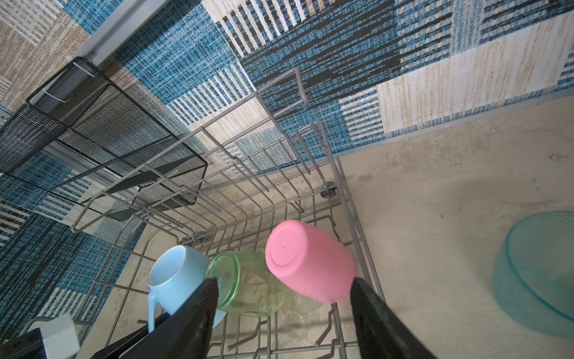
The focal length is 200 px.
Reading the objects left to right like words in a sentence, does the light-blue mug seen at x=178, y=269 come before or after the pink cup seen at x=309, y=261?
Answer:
Before.
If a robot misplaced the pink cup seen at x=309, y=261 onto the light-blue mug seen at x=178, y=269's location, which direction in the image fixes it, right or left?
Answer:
Right.
